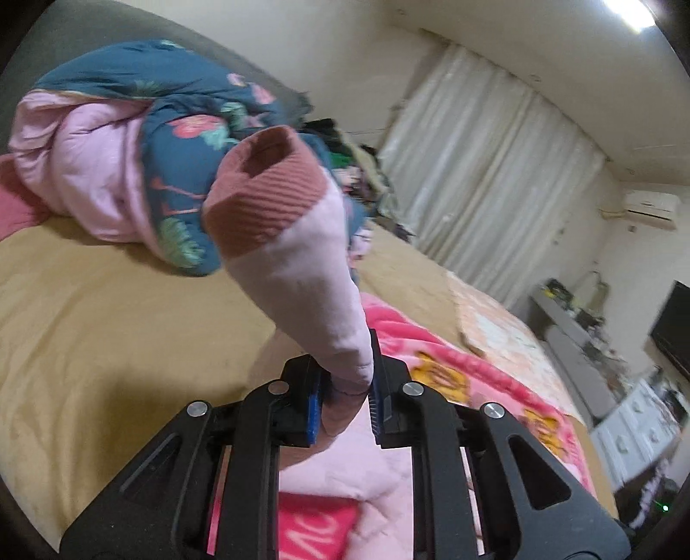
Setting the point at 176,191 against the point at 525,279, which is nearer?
the point at 176,191

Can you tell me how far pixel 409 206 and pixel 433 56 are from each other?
6.028 ft

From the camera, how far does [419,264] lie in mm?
1411

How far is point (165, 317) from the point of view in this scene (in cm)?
36.0

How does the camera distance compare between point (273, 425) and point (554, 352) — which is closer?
point (273, 425)

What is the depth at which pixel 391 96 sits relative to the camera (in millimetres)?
2370

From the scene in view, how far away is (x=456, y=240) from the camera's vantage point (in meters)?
2.563

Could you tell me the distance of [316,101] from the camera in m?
2.107

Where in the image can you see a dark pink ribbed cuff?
[268, 190]

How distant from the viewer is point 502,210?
2.326 meters

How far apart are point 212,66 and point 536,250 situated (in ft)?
9.994

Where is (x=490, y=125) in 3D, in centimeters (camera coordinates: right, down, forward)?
(146.6, -151.3, 209.2)

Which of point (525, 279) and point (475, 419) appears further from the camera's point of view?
point (525, 279)

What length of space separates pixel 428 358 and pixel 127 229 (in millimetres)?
726

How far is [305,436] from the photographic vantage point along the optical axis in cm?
6.1

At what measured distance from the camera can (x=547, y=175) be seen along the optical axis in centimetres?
206.3

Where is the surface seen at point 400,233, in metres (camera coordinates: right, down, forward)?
(0.514, -0.385, 2.434)

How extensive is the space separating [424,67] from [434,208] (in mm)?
1654
